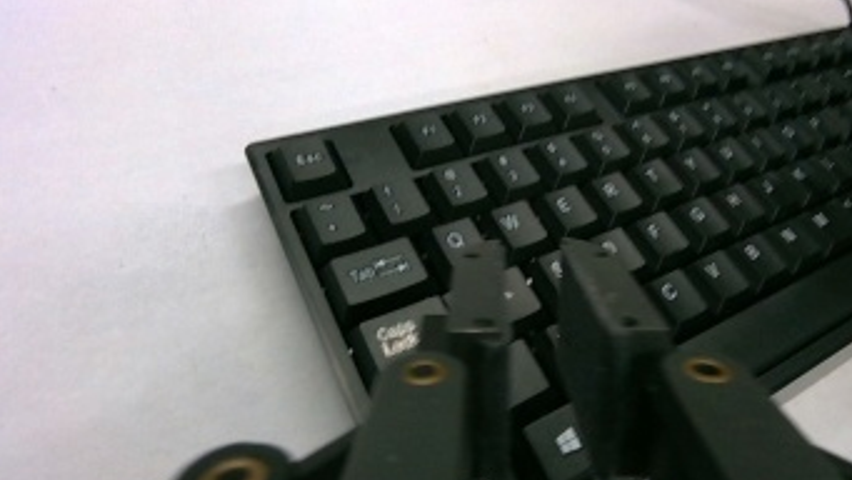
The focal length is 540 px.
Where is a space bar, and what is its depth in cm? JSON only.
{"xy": [758, 338], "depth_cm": 15.4}
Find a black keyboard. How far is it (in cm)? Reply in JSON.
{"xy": [790, 193], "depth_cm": 19.1}
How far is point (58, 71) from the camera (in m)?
0.18
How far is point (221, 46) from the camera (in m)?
0.20
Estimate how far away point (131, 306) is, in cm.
13.8
